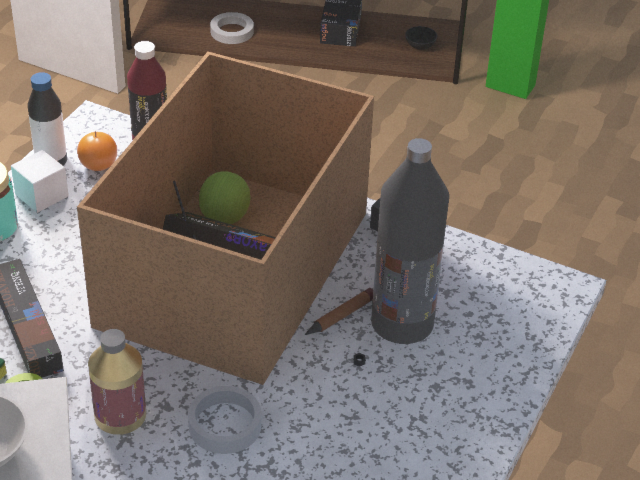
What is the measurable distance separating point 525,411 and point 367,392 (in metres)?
0.21

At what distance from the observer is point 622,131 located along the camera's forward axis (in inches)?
135.01

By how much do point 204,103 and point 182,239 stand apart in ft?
1.27

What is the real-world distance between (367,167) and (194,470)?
0.55m

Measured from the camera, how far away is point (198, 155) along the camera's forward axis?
210.2 cm

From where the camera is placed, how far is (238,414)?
1.81 metres

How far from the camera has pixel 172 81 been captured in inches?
138.93

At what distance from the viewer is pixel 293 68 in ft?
11.77

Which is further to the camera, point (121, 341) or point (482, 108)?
point (482, 108)

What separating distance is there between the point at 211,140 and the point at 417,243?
47.7cm

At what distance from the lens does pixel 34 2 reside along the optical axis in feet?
11.21

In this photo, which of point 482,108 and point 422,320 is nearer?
point 422,320

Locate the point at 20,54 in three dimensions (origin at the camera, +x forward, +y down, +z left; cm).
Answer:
(355.7, -47.2, 76.3)

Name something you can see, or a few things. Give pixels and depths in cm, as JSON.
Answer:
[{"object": "marker", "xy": [341, 311], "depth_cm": 193.5}]

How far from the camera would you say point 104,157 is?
2.14m

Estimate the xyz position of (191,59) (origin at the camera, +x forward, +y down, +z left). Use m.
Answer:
(3.602, -0.466, 0.331)

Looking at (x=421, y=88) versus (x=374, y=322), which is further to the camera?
(x=421, y=88)

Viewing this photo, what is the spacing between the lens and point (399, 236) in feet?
5.87
